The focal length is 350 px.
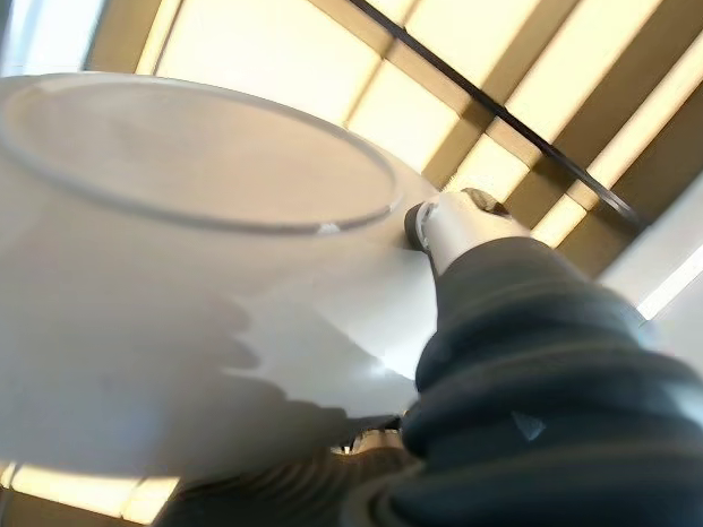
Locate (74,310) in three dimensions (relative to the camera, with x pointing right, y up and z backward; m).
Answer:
(-0.053, -0.009, -0.064)

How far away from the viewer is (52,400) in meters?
0.063

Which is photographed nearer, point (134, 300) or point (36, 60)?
point (134, 300)

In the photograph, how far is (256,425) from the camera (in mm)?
72

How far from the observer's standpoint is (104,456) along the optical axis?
0.217 feet

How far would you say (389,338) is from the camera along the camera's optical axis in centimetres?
8.8

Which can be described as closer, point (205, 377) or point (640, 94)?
point (205, 377)

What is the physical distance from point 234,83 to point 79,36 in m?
0.155

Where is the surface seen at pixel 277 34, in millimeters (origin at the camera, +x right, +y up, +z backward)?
(-82, 255, -388)

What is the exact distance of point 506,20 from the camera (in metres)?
0.427

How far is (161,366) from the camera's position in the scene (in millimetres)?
66

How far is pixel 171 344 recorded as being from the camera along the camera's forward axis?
67 mm

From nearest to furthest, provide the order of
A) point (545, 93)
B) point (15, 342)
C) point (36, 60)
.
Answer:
point (15, 342) → point (36, 60) → point (545, 93)

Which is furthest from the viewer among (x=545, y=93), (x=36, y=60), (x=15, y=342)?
(x=545, y=93)

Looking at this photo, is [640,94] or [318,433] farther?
[640,94]

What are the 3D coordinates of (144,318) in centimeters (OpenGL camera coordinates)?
(-4.1, -1.1, -6.7)

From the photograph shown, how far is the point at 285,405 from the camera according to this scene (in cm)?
7.4

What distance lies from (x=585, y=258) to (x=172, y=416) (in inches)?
25.65

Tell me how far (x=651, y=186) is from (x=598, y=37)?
0.721ft

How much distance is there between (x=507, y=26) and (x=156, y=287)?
0.518 meters

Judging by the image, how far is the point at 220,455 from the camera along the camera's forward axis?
0.226 ft

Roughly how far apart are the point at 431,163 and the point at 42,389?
47.9 centimetres
